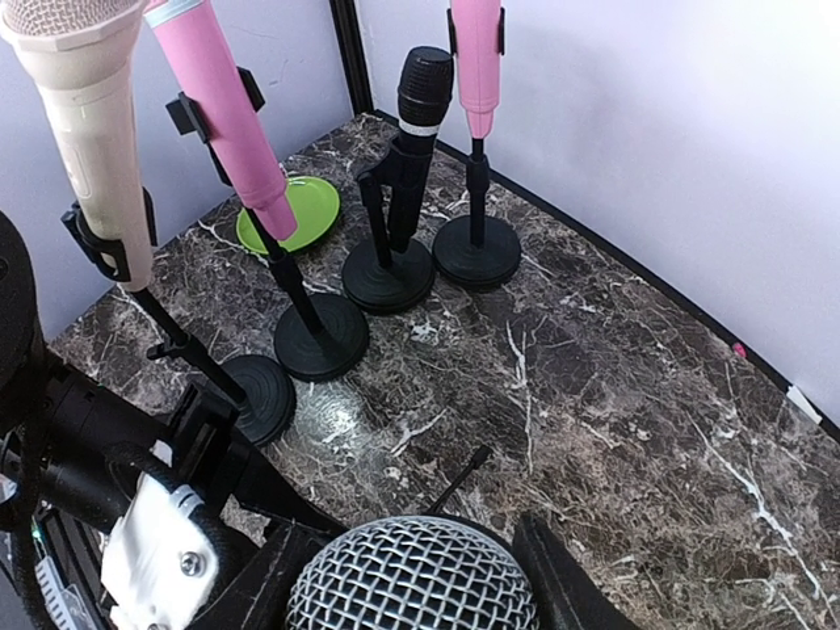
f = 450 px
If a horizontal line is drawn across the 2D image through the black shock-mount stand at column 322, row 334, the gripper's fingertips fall below it.
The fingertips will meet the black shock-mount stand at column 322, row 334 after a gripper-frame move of 9.5cm to the left, 13.9cm down and 36.7cm forward.
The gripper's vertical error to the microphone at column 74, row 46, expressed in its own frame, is 11.8cm up.
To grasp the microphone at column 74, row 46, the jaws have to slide left.
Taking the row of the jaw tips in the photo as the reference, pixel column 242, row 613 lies below it.
